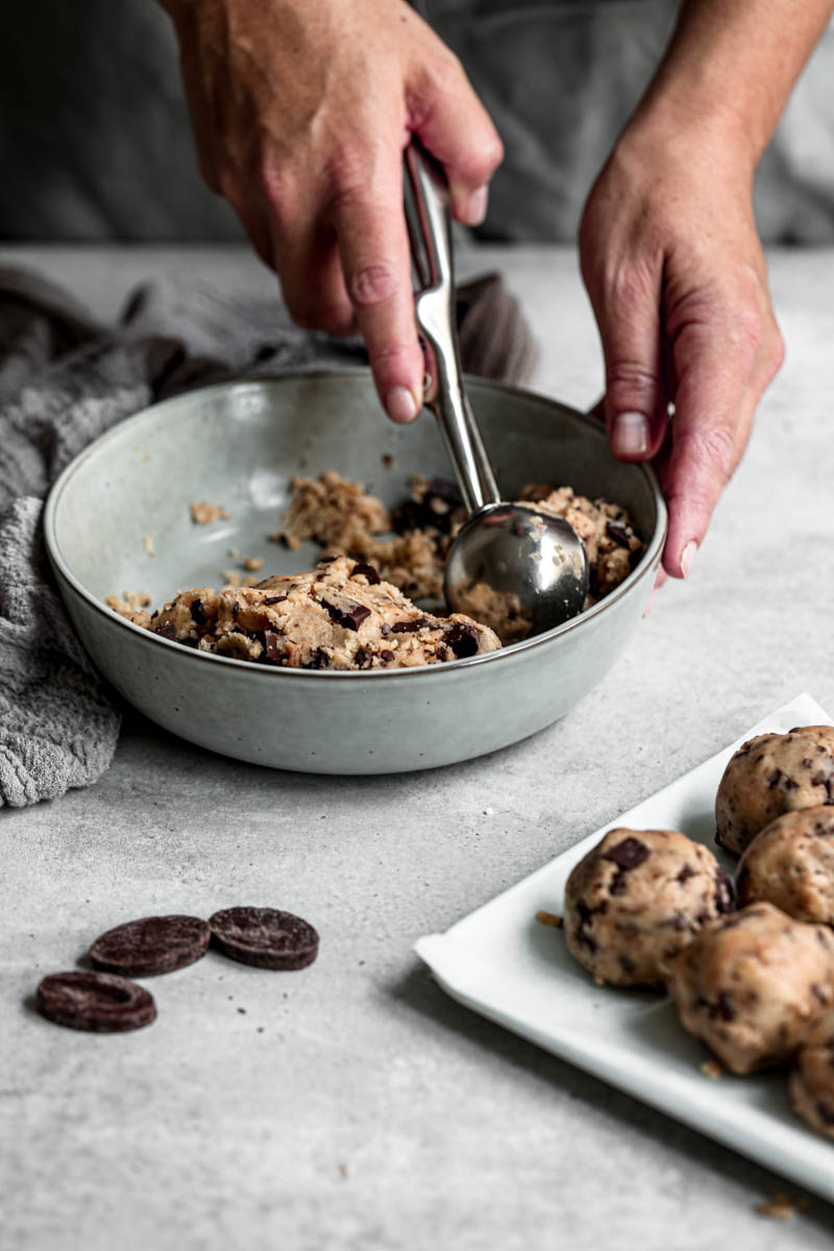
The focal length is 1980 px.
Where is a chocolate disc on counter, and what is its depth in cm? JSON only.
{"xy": [151, 946], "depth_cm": 54.4}
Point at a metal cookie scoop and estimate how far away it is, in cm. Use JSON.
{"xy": [494, 536], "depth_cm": 64.6}
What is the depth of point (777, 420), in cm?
88.1
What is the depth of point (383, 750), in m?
0.587
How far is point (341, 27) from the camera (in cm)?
69.8
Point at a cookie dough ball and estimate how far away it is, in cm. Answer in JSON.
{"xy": [640, 903], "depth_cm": 50.9}
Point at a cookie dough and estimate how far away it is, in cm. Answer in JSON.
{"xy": [318, 620], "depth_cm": 60.1}
